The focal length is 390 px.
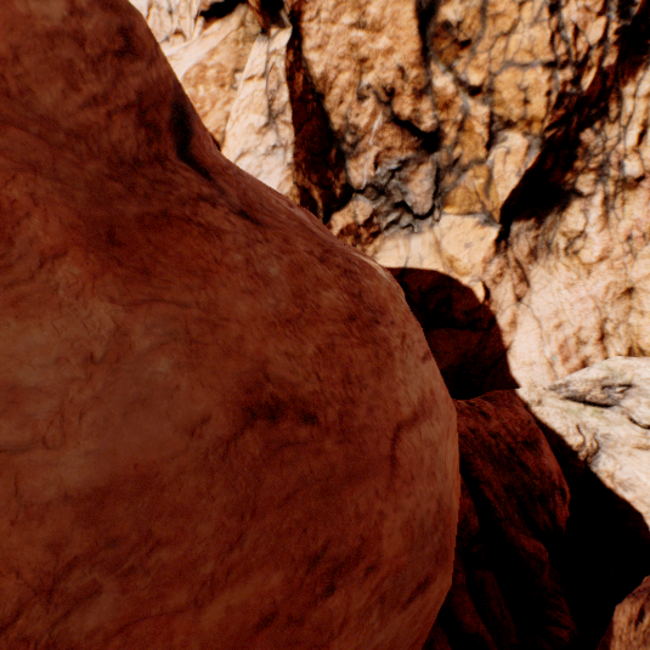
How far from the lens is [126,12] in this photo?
2.10 m

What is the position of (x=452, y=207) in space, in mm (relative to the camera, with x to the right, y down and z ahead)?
(5969, -5462, 17952)

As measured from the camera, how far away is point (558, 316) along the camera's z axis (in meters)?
15.5

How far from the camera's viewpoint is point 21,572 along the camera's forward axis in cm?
136

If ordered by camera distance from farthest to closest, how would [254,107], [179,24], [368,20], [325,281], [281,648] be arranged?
[179,24] → [254,107] → [368,20] → [325,281] → [281,648]

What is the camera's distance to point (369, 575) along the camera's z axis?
2.37 metres

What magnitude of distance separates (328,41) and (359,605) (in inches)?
776

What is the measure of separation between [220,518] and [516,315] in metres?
16.4

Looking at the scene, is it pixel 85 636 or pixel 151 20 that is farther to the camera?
pixel 151 20

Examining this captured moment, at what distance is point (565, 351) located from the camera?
50.1ft

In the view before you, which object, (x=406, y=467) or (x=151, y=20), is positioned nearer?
(x=406, y=467)

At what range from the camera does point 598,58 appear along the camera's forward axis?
44.3 ft

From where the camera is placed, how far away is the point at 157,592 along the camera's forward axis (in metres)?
1.67

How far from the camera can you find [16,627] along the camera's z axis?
1.36m

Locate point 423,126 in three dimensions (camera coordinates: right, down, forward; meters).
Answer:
(4.26, -8.48, 16.70)

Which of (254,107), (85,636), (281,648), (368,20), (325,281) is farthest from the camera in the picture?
(254,107)

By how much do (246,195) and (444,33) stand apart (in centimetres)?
1553

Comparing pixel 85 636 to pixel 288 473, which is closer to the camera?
pixel 85 636

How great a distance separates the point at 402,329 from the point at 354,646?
265 centimetres

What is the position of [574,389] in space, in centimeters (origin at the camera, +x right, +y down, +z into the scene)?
(900, 233, 1358)

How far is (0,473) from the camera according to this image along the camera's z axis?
1408 millimetres

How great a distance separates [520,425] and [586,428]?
3756 millimetres

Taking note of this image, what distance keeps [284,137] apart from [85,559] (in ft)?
59.5
